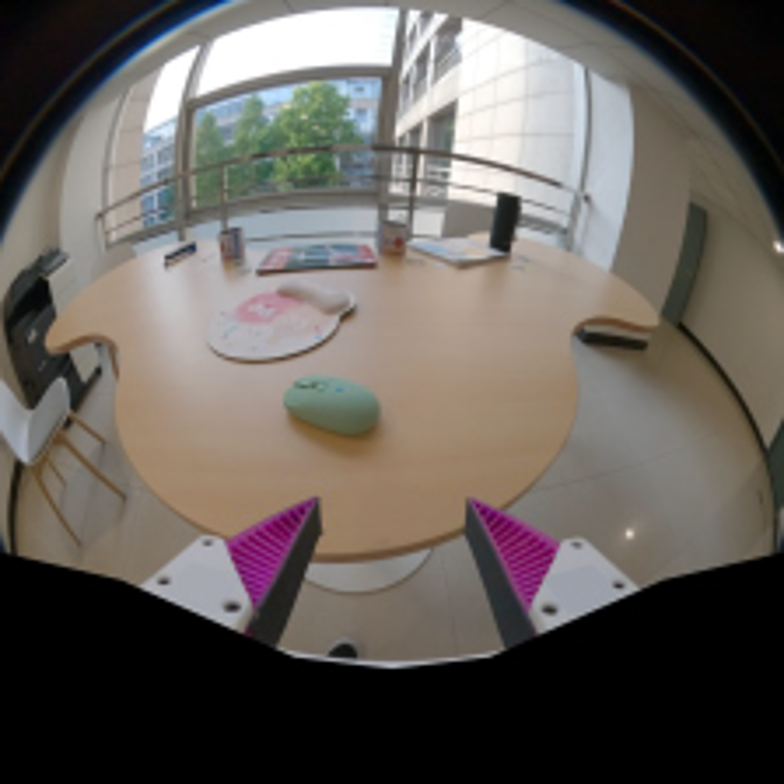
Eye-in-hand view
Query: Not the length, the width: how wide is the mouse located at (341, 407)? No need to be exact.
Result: For the mouse located at (341, 407), the width is 5 cm.
